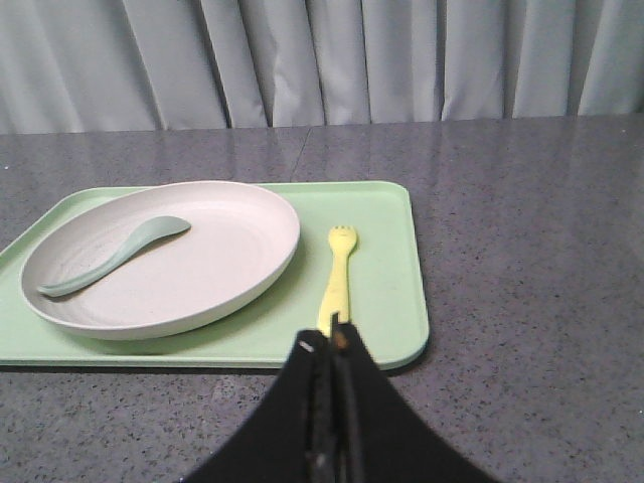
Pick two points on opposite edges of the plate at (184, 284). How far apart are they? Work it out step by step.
Real size ≈ 21.3 cm
Opposite edges: (24, 297), (299, 224)
Size in the image = √((299 − 24)² + (297 − 224)²) = 285 px
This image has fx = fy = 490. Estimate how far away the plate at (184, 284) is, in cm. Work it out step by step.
Depth = focal length × real size / size in the image = 490 × 21.3 / 285 = 36.6 cm
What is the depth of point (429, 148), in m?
0.640
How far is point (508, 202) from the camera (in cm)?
49.9
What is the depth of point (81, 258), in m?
0.445
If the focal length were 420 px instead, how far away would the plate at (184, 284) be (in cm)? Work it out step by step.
Depth = focal length × real size / size in the image = 420 × 21.3 / 285 = 31.4 cm
